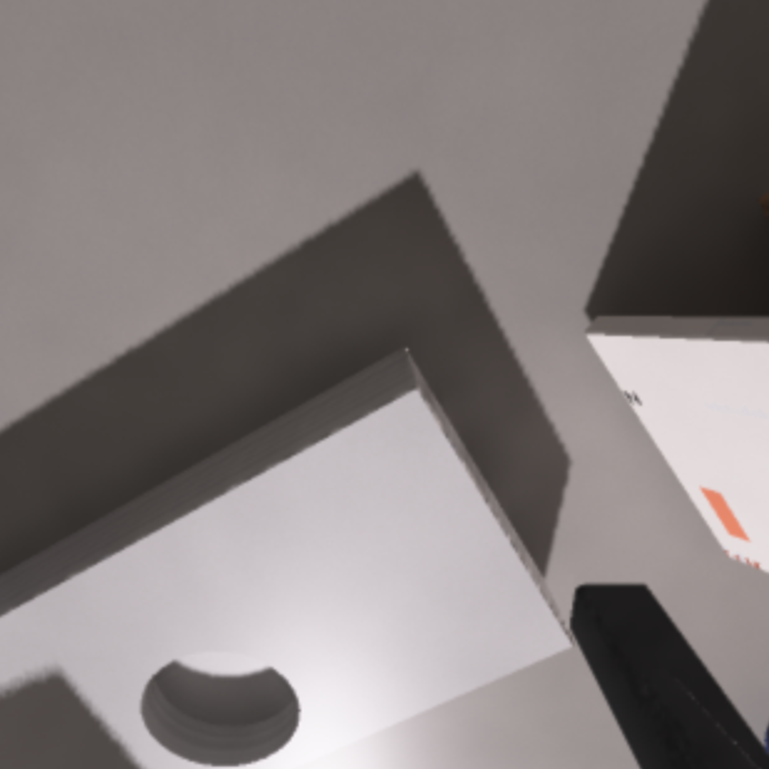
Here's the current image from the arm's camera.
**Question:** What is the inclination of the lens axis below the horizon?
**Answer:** About 67°.

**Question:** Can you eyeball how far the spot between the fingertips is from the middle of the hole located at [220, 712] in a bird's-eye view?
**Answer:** About 58 mm.

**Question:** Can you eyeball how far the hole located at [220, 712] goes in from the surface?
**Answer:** About 10 mm.

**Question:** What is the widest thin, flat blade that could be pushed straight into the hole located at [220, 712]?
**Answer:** About 34 mm.

